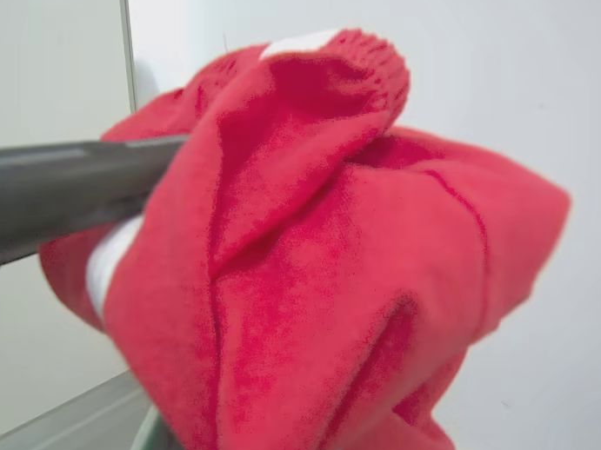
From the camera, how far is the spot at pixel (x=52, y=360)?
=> 67.9 cm, roughly.
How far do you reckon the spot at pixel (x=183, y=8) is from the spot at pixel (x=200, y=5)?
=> Close to 5.1 cm.
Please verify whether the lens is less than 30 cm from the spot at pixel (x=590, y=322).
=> no
